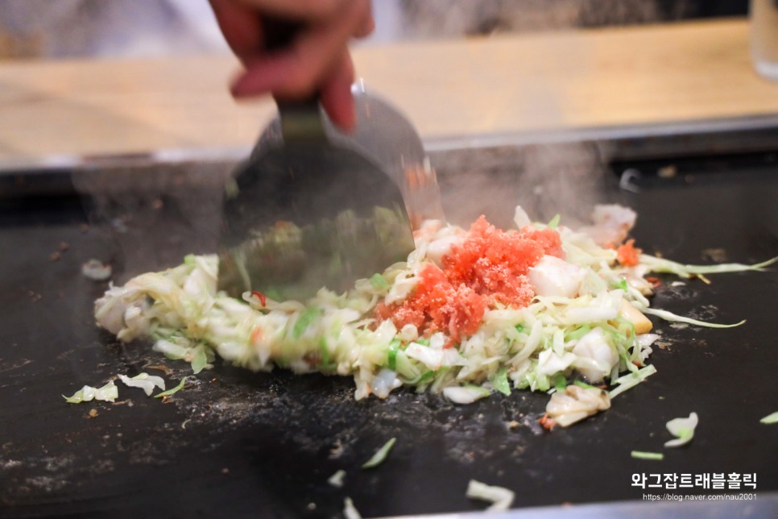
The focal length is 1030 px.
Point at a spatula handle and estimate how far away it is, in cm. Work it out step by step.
Pixel: (294, 110)
Opposite edges: (275, 18), (307, 141)
Span in the image = √((307 − 275)² + (141 − 18)²) = 127 px
Physical span ≈ 6.6 cm
Distance from the camera = focal length × physical span ÷ span in the image = 1030 × 6.6 ÷ 127 = 53.5 cm
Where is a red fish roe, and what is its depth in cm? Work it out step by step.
Pixel: (473, 280)
Opposite edges: (396, 325), (556, 232)
Span in the image = √((556 − 396)² + (325 − 232)²) = 185 px
Physical span ≈ 10.0 cm
Distance from the camera = focal length × physical span ÷ span in the image = 1030 × 10.0 ÷ 185 = 55.7 cm
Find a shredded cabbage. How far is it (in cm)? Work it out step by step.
Pixel: (414, 356)
Opposite edges: (100, 322), (767, 264)
Span in the image = √((767 − 100)² + (322 − 264)²) = 670 px
Physical span ≈ 35.5 cm
Distance from the camera = focal length × physical span ÷ span in the image = 1030 × 35.5 ÷ 670 = 54.6 cm
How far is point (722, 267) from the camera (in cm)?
61.0
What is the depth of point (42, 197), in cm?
73.7
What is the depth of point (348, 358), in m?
0.54
